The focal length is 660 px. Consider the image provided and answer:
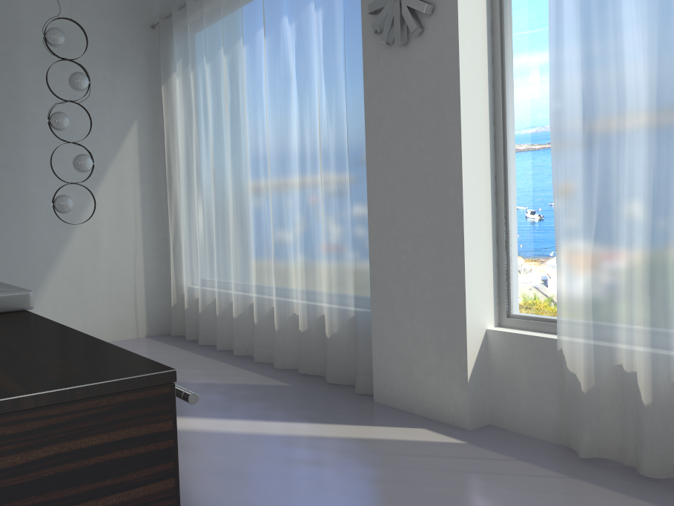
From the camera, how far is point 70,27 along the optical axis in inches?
238

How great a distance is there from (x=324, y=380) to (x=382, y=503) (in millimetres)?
1978

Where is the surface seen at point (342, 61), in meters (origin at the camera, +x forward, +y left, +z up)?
(4.18, -0.03, 1.22)

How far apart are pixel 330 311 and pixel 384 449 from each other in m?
1.35

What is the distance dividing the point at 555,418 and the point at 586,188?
1100 mm

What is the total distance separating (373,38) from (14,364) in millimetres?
3076

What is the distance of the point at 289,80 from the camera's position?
15.4 feet

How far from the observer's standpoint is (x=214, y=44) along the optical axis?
5484 millimetres

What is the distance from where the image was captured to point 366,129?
385 centimetres

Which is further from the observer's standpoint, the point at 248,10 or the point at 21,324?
the point at 248,10

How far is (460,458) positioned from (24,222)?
4.57m

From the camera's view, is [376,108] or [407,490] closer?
[407,490]

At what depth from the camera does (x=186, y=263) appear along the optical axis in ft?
20.0

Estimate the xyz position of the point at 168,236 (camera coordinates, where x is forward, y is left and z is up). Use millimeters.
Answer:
(6473, 1659, 165)

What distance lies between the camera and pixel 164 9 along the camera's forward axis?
643cm

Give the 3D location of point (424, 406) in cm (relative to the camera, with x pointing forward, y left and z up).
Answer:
(359, -48, -83)

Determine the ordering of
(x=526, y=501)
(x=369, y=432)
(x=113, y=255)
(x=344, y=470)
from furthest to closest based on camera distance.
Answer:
(x=113, y=255) > (x=369, y=432) > (x=344, y=470) > (x=526, y=501)

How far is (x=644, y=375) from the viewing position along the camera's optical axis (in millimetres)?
2617

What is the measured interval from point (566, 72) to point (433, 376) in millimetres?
1662

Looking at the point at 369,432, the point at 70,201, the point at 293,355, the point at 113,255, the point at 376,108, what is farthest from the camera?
the point at 113,255

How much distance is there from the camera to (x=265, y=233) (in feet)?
16.5

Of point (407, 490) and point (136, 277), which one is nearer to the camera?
point (407, 490)

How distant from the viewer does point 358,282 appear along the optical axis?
404 cm
